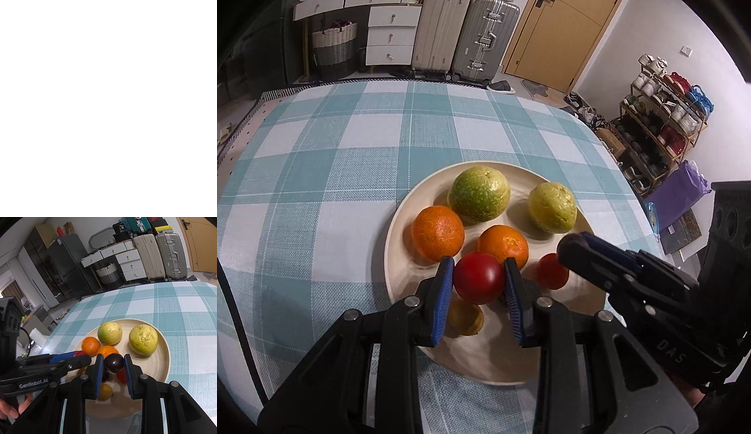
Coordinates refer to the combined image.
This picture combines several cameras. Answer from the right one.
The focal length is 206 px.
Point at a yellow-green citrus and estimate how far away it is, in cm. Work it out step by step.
Pixel: (553, 207)
Endpoints: (552, 181), (552, 234)
Size in pixels = 234 − 181 = 53 px
Real size ≈ 5.4 cm
Distance = focal length × real size ÷ size in pixels = 206 × 5.4 ÷ 53 = 21.0 cm
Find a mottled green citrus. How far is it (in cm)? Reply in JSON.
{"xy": [479, 194], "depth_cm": 17.5}
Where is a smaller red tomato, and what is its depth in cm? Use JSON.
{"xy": [553, 275], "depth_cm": 17.2}
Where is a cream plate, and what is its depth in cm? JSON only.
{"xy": [404, 220], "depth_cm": 17.1}
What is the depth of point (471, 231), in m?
0.203
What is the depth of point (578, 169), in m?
0.335
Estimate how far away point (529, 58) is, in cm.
203.7
